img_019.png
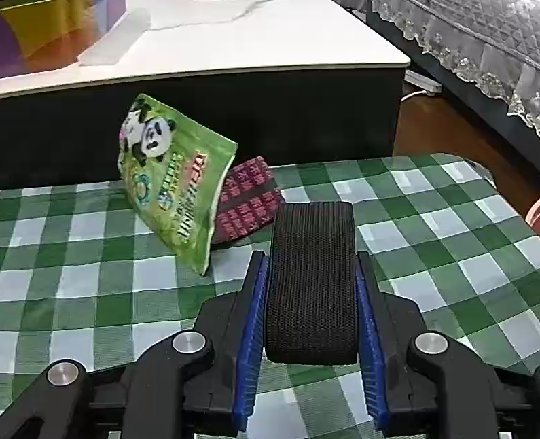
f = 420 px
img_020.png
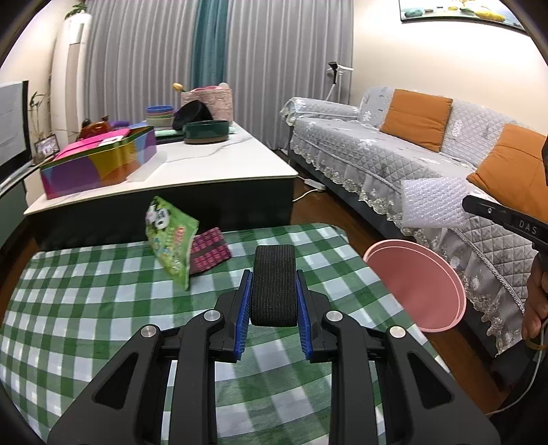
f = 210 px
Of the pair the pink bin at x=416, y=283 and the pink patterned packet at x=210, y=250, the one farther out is the pink bin.
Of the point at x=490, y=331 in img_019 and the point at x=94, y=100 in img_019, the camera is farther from the point at x=94, y=100 in img_019.
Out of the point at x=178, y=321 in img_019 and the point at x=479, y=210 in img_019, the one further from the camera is the point at x=479, y=210 in img_019.
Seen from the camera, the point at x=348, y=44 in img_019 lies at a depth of 369 millimeters.
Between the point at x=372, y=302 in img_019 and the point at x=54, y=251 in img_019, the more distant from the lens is the point at x=54, y=251 in img_019.
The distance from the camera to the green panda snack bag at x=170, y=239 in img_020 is 262 millimeters.
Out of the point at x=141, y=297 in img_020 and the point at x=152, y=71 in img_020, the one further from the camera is the point at x=152, y=71 in img_020.
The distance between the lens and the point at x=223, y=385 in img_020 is 154 millimeters.
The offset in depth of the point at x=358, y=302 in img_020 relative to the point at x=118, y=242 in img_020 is -56 millimeters.
